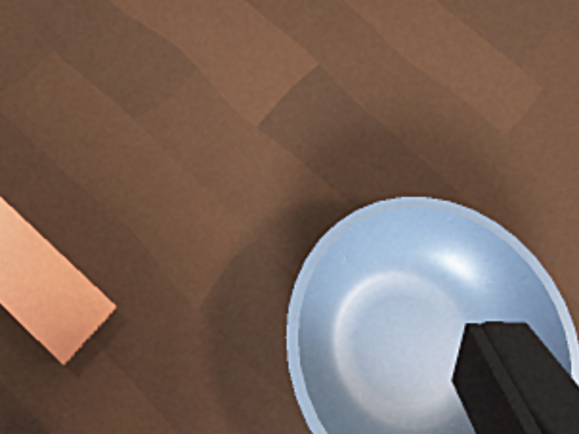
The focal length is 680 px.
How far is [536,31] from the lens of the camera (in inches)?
9.68

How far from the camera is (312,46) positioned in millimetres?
220

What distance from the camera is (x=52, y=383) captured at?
17.6 centimetres

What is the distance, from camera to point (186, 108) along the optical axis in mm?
203

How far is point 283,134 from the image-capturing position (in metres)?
0.210

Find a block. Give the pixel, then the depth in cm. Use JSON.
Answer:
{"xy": [31, 280], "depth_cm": 16.9}

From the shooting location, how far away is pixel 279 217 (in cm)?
20.4

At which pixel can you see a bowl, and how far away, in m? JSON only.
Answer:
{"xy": [404, 345], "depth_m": 0.202}
